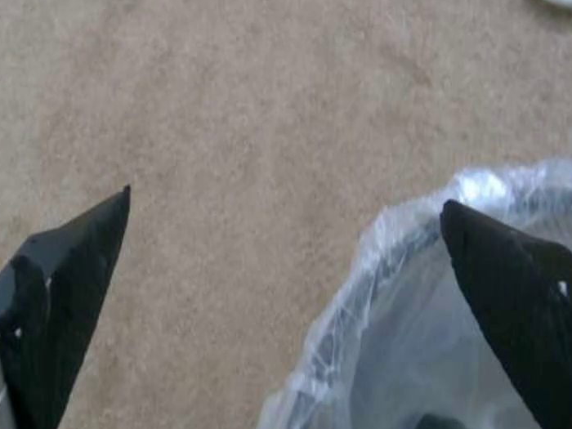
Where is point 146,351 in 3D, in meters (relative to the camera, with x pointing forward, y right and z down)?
(0.406, -0.146, 0.108)

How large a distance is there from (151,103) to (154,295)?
208 mm

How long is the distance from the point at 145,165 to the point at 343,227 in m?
0.251

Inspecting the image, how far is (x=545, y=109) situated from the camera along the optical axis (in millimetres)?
485

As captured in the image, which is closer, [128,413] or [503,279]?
[503,279]

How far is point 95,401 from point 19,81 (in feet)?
1.278

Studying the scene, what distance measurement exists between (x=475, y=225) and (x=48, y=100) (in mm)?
589

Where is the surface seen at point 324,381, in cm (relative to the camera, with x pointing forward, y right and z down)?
(13.6, 1.3, 4.2)

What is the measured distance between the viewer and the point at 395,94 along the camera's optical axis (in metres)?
0.507

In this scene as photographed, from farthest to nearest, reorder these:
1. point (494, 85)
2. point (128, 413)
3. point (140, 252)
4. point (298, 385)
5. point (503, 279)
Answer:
point (494, 85)
point (140, 252)
point (128, 413)
point (298, 385)
point (503, 279)

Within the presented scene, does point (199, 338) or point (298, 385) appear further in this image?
point (199, 338)

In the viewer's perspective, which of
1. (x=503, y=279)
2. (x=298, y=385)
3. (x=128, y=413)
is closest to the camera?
(x=503, y=279)

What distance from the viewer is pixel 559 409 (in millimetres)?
86

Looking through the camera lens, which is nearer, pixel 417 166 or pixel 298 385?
pixel 298 385

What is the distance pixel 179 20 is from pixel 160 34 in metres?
0.032

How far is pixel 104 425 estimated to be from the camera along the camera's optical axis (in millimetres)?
378

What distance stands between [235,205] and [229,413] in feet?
0.574

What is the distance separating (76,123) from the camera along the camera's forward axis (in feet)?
1.711

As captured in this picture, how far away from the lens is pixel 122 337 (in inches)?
16.23

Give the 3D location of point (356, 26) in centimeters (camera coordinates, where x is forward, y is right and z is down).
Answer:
(55.3, 9.6, -19.3)

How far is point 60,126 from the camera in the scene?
52.0 centimetres

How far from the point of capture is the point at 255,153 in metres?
0.493

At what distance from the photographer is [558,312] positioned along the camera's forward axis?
87 mm
